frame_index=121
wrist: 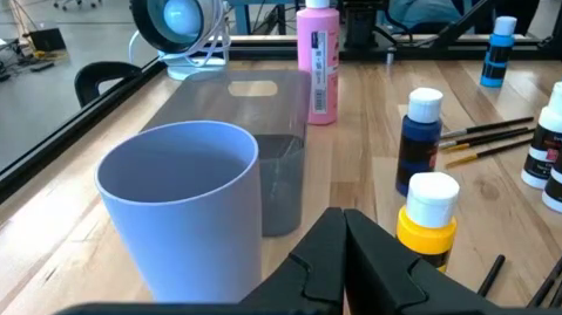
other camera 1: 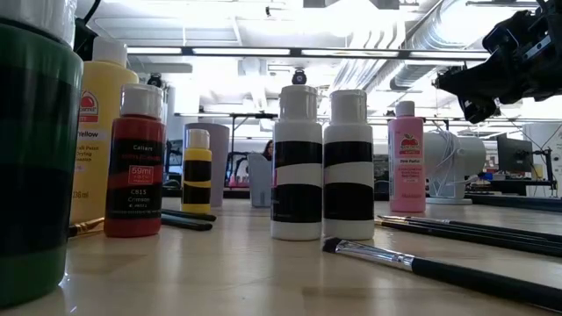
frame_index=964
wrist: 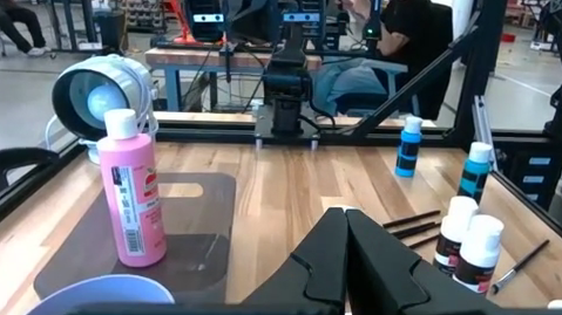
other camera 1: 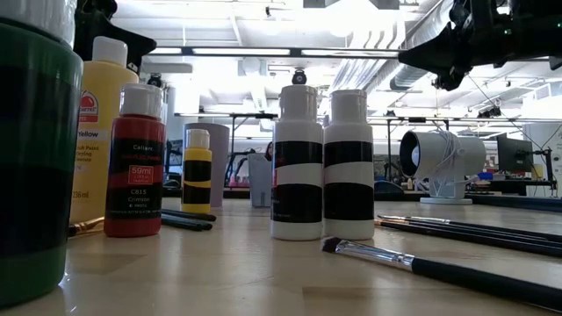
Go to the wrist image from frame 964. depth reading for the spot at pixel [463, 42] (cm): 68.9
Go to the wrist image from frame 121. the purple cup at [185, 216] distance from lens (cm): 16.4
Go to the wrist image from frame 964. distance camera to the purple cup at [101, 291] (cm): 21.9
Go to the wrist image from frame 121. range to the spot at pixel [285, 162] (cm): 27.6
